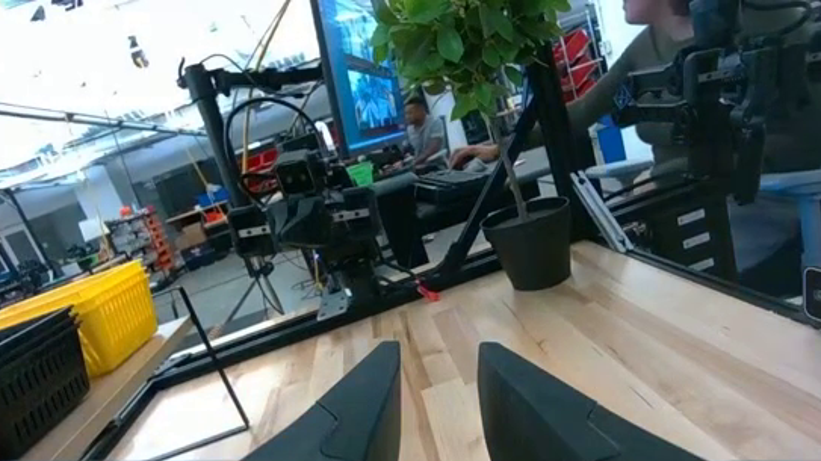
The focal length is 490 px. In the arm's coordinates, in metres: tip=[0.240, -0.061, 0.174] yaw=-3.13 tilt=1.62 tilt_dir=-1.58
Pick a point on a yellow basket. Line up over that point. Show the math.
Yellow basket: at (111, 300)
Where the gripper would land: below the image
Error right in the image ≈ -0.283 m
Error up in the image ≈ 0.313 m
Image right, in the arm's axes = (cos(yaw), sin(yaw)) = (cos(-3.13), sin(-3.13)) = (-1.000, -0.012)
Image up, in the arm's axes = (-sin(yaw), cos(yaw)) = (0.012, -1.000)
Move = error right * image right + error up * image up = -0.283 * (-1.000, -0.012) + 0.313 * (0.012, -1.000) = (0.287, -0.310) m
Target = tip + move = (0.240, -0.061) + (0.287, -0.310) = (0.527, -0.371) m
Length of the move = sqrt(0.287^2 + (-0.310)^2) = 0.422 m
Lined up before moving (within 0.02 m)? 0.422 >= 0.02, so no
